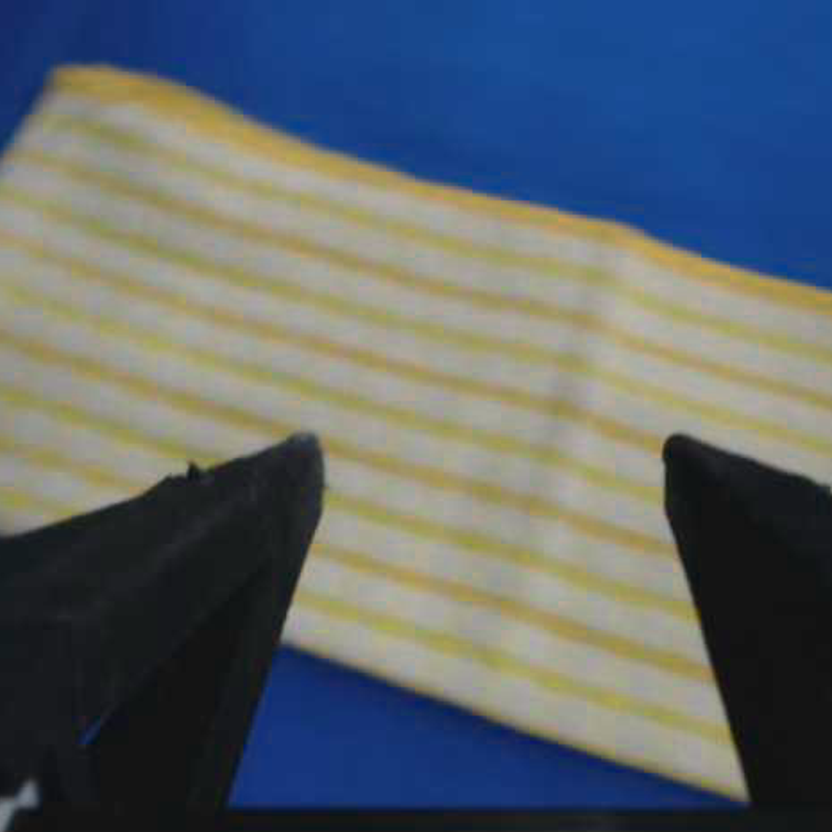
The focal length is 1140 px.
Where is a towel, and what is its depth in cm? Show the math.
Position in the image: (521, 448)
Edges: (421, 691), (566, 215)
Apparent size = sqrt((566 - 421)**2 + (691 - 215)**2) = 498 px
True size ~ 13.4 cm
Distance = focal length * true size / apparent size = 1140 * 13.4 / 498 = 30.7 cm
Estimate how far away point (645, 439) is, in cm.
29.0
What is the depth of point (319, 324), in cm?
29.9
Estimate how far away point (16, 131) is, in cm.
32.0
